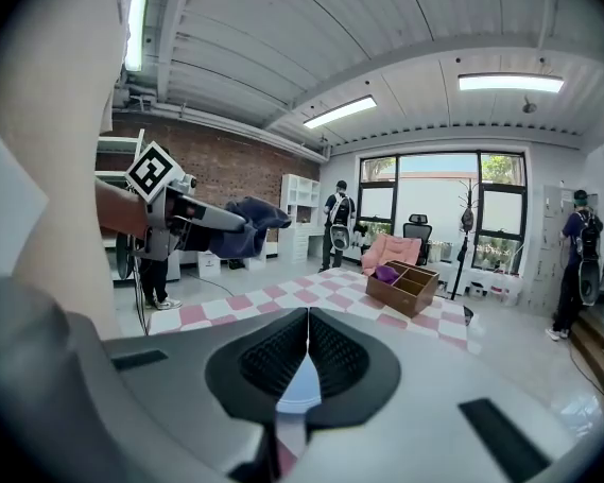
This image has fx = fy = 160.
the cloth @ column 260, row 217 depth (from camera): 243 millimeters
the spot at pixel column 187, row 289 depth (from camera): 1837 millimeters
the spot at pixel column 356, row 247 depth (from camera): 3653 millimeters
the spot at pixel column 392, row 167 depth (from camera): 3048 millimeters
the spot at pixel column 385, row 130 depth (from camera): 2553 millimeters
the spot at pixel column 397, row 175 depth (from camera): 2978 millimeters
